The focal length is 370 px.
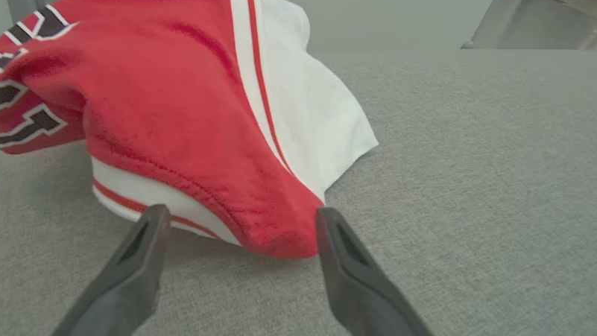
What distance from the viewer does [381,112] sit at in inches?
11.99

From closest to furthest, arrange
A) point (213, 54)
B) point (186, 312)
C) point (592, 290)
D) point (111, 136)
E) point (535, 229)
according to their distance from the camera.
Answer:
point (111, 136) → point (186, 312) → point (213, 54) → point (592, 290) → point (535, 229)

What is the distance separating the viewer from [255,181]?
14.4 cm

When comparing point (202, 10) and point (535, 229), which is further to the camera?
point (535, 229)

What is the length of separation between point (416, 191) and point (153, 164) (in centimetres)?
16.4

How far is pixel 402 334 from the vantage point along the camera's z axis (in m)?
0.071

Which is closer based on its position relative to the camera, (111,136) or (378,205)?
(111,136)

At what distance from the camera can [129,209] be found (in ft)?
0.422

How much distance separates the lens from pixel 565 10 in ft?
11.381

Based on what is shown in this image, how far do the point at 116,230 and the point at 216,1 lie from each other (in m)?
0.126

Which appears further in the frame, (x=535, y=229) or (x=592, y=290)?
(x=535, y=229)

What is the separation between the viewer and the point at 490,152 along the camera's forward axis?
29.2cm

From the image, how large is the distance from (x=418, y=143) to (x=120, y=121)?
21.4 cm

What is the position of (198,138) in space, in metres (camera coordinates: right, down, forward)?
(-0.038, -0.011, 0.136)

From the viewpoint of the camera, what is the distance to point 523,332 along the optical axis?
0.175m

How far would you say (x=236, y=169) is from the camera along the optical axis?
141mm

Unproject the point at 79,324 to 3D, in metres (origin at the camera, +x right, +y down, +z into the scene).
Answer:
(-0.041, 0.030, 0.062)

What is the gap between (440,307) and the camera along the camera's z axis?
175mm

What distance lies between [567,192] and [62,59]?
0.311m

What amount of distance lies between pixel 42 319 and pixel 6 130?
86mm

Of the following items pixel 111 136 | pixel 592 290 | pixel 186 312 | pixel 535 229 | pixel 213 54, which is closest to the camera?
pixel 111 136

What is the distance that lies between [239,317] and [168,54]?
114 mm

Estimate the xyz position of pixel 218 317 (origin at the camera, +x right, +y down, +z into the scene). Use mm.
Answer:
(-33, 63, 147)
